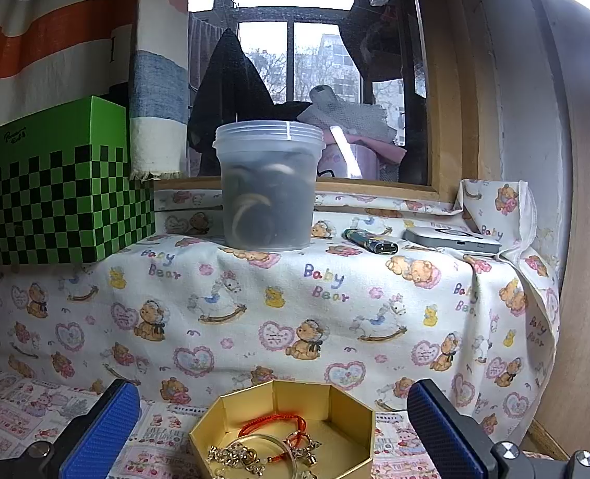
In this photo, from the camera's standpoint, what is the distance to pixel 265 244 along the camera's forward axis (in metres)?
0.260

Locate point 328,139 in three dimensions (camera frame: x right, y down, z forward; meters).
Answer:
(0.047, -0.139, 0.428)

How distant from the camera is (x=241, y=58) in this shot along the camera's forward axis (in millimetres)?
636

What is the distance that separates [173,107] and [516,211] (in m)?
0.361

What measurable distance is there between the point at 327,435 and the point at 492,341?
179 mm

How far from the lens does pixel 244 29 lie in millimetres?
627

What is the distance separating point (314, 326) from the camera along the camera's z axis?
252 millimetres

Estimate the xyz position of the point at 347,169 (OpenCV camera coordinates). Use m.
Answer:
(0.073, -0.098, 0.437)

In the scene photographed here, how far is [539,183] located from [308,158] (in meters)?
0.267

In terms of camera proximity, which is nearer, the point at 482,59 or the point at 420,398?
the point at 420,398

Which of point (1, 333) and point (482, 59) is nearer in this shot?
point (1, 333)

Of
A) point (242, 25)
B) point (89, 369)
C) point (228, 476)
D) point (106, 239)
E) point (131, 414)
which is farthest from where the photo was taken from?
point (242, 25)

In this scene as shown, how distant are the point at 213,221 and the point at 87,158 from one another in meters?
0.165

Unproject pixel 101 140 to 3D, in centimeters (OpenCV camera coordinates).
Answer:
(-14.9, -8.4, 21.2)

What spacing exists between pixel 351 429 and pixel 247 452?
0.273 feet

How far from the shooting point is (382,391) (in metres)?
0.264

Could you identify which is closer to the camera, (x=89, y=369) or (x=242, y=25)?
(x=89, y=369)

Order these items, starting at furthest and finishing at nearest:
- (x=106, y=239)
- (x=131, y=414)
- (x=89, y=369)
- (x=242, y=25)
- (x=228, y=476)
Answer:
(x=242, y=25), (x=89, y=369), (x=106, y=239), (x=228, y=476), (x=131, y=414)

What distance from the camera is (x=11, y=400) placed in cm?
19.4

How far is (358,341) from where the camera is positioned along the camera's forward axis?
25.3 centimetres

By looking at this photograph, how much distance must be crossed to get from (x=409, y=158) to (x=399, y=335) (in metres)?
0.303

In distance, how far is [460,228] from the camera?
35.6 centimetres

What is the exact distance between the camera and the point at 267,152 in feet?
0.806
